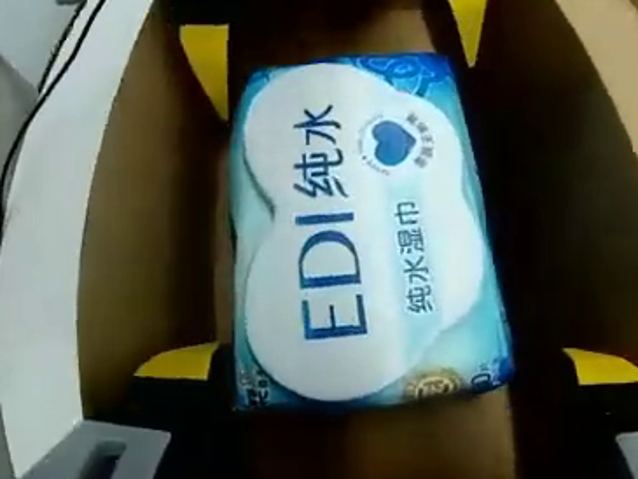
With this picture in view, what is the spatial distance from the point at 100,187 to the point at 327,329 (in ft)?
0.251

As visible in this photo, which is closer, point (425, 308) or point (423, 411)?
point (425, 308)

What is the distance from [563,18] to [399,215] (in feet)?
0.297

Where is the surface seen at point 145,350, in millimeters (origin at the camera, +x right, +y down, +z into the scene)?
(-58, 38, 109)

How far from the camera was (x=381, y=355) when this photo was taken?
9.7cm

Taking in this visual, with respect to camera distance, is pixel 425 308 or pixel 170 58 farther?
pixel 170 58

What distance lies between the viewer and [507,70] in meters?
0.128

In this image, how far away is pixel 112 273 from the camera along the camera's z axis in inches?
3.84

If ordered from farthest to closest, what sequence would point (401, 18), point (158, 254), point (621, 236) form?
point (401, 18), point (158, 254), point (621, 236)

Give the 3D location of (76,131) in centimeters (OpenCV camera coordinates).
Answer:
(-18.0, -6.8, 21.6)

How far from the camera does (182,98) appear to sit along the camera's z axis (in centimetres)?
14.5

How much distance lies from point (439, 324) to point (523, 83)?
99mm

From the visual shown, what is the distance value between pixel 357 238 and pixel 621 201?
79 millimetres

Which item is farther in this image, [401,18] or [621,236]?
[401,18]

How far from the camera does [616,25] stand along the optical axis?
4.09 inches

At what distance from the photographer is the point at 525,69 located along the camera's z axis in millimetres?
116

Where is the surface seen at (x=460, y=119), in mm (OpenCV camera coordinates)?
(50, -43, 120)

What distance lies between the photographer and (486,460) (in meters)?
0.129

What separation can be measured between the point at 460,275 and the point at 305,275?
0.045 m

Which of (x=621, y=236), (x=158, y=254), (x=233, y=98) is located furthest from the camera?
(x=233, y=98)

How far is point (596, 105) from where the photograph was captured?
0.083m

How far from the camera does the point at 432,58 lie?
0.132 metres

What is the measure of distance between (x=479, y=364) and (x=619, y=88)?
0.100 m
